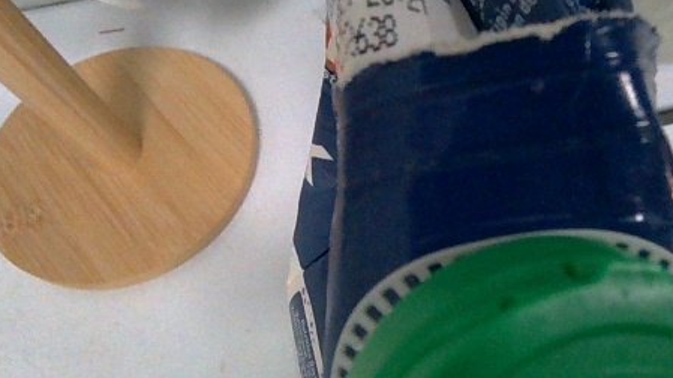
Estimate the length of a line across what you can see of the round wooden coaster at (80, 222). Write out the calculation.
Real size ≈ 12.7 cm
Edge pixels: (4, 254), (237, 85)
Size in pixels = √((237 − 4)² + (254 − 85)²) = 288 px
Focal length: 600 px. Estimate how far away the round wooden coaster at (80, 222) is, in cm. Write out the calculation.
Depth = focal length × real size ÷ size in pixels = 600 × 12.7 ÷ 288 = 26.5 cm
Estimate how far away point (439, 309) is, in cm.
6.1
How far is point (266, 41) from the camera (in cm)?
32.7
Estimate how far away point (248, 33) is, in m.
0.33
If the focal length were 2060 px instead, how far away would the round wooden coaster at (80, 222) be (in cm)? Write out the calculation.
Depth = focal length × real size ÷ size in pixels = 2060 × 12.7 ÷ 288 = 90.8 cm
